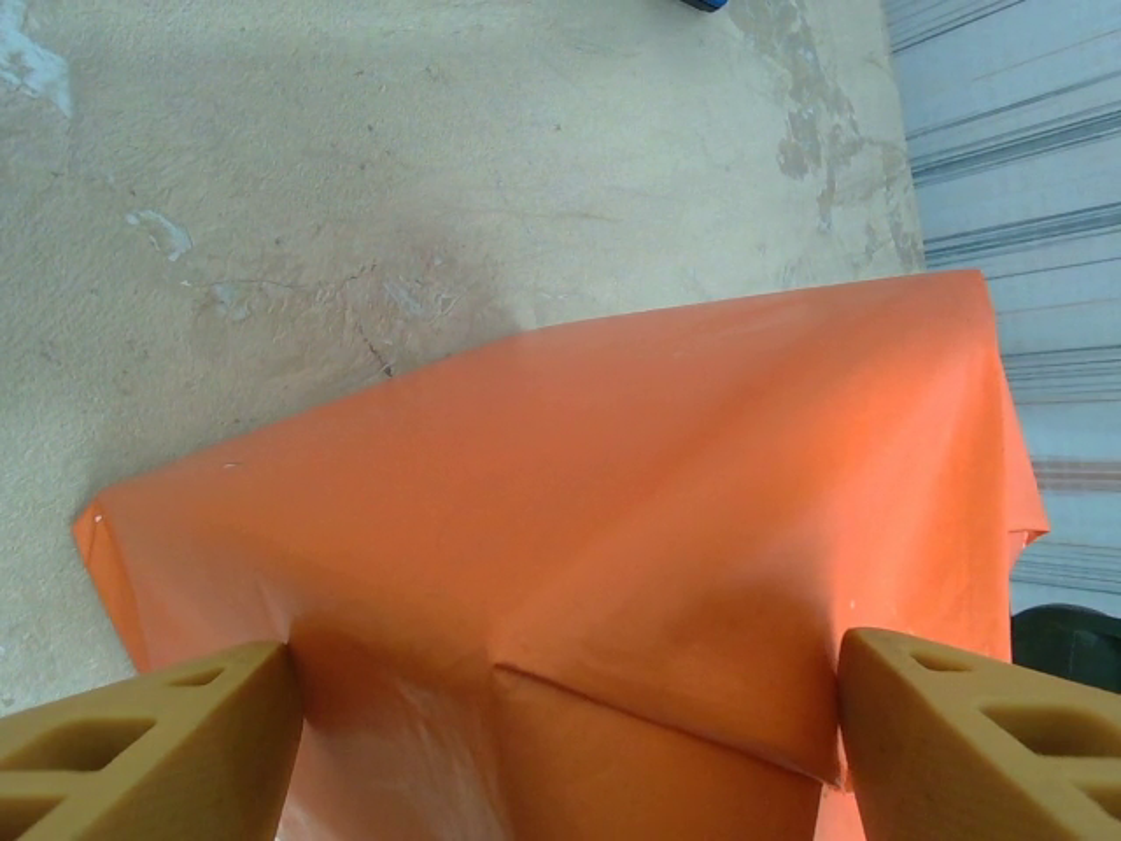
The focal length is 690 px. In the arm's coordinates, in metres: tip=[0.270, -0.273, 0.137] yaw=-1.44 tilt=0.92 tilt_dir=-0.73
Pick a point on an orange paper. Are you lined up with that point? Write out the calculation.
Orange paper: at (566, 565)
Where the gripper would land if it went straight down: (559, 665)
Gap right in the picture ≈ -0.015 m
Gap up in the picture ≈ 0.017 m
Picture right, in the arm's axes = (cos(yaw), sin(yaw)) = (cos(-1.44), sin(-1.44)) = (0.130, -0.991)
Picture up, in the arm's axes = (-sin(yaw), cos(yaw)) = (0.991, 0.130)
Move = gap right * picture right + gap up * picture up = -0.015 * (0.130, -0.991) + 0.017 * (0.991, 0.130) = (0.015, 0.017) m
New position = tip + move = (0.270, -0.273) + (0.015, 0.017) = (0.285, -0.256) m
Length of the move = sqrt(0.015^2 + 0.017^2) = 0.023 m
Lined up (within 0.02 m)? 0.023 >= 0.02, so no
